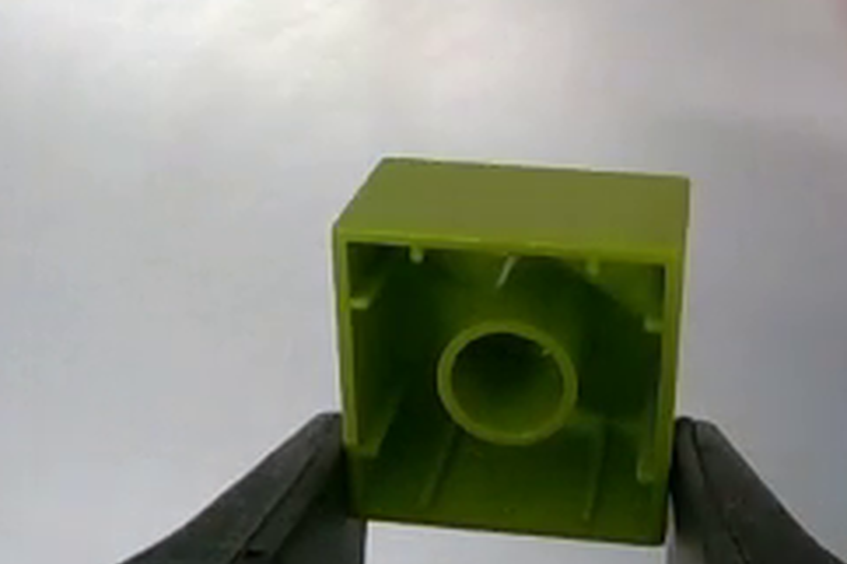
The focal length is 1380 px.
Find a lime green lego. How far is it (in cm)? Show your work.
Position in the image: (509, 299)
Endpoints: (489, 528), (515, 168)
Span in the image = √((515 − 489)² + (528 − 168)²) = 361 px
Actual span ≈ 3.7 cm
Depth = focal length × actual span ÷ span in the image = 1380 × 3.7 ÷ 361 = 14.1 cm
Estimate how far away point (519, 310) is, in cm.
13.2
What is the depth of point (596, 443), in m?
0.15
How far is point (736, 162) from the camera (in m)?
0.27
